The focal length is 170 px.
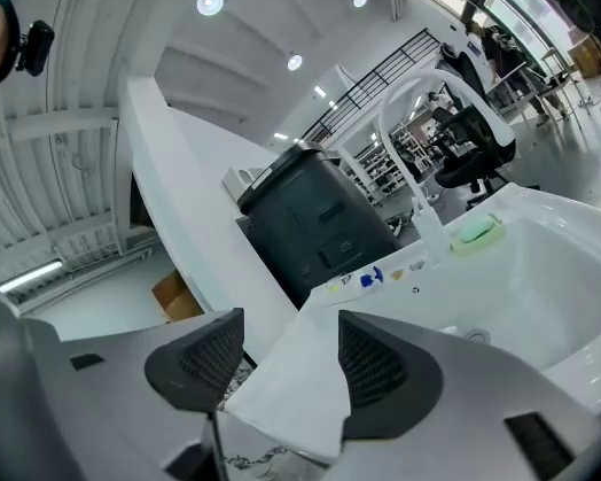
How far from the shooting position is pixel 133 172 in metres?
1.287

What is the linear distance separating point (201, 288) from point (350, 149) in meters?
5.922

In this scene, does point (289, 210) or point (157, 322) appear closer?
point (289, 210)

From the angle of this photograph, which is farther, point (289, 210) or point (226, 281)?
point (289, 210)

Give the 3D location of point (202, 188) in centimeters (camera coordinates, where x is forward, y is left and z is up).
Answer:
(71.6, 46.0, 23.9)

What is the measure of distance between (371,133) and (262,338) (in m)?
6.154

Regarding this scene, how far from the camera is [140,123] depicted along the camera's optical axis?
55.6 centimetres

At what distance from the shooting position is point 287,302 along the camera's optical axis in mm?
792

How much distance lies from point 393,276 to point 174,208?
0.788 metres

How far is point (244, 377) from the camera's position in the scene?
742 millimetres

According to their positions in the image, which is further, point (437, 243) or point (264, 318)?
point (264, 318)

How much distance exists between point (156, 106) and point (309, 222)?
1162 mm

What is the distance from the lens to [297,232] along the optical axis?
2.598 ft

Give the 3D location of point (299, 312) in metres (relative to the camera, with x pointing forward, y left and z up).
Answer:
(0.555, 0.000, -0.239)

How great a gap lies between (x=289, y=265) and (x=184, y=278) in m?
1.098

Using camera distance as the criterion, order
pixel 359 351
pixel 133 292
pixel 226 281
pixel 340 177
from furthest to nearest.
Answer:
1. pixel 133 292
2. pixel 340 177
3. pixel 226 281
4. pixel 359 351

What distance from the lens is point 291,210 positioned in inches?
30.43

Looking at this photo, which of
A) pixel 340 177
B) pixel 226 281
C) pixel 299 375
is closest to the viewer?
pixel 299 375

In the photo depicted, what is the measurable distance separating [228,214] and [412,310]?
77.8 centimetres

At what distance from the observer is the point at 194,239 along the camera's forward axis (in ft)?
1.939

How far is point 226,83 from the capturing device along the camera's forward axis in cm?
354.8

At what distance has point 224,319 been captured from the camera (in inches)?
3.16

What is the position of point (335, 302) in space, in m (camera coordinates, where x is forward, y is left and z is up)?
(0.486, -0.101, -0.178)
